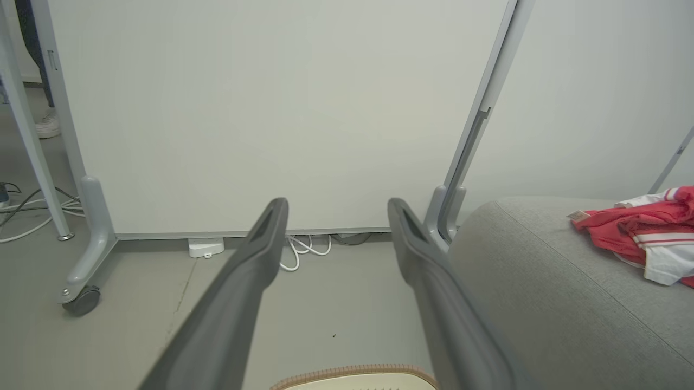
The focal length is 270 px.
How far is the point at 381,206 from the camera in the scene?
33.02 inches

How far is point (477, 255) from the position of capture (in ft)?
1.890

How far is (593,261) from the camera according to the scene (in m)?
0.403

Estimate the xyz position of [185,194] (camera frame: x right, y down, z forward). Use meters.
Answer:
(-0.408, 0.018, 0.663)

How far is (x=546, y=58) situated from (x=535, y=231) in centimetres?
54.4

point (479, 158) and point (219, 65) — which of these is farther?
point (479, 158)

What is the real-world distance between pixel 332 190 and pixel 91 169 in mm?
572

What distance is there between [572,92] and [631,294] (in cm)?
69.8

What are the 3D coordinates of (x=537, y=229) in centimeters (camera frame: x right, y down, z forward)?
(35.9, 7.9, 49.1)

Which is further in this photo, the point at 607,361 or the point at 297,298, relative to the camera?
the point at 297,298

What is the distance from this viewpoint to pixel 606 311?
349mm

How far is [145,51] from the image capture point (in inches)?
19.88

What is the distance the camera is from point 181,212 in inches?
26.90

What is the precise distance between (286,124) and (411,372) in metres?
0.560

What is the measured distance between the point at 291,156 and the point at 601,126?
1.061 m

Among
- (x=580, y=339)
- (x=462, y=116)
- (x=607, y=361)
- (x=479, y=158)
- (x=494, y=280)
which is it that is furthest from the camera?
(x=479, y=158)

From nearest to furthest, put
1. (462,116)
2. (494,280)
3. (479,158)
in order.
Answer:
1. (494,280)
2. (462,116)
3. (479,158)

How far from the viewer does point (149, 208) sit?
2.151ft

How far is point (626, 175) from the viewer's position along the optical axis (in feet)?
3.458

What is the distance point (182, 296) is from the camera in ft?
2.051

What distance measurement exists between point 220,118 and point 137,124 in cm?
17.3

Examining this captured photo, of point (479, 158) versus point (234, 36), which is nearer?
point (234, 36)

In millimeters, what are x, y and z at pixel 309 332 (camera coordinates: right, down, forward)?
(-85, 331, 599)
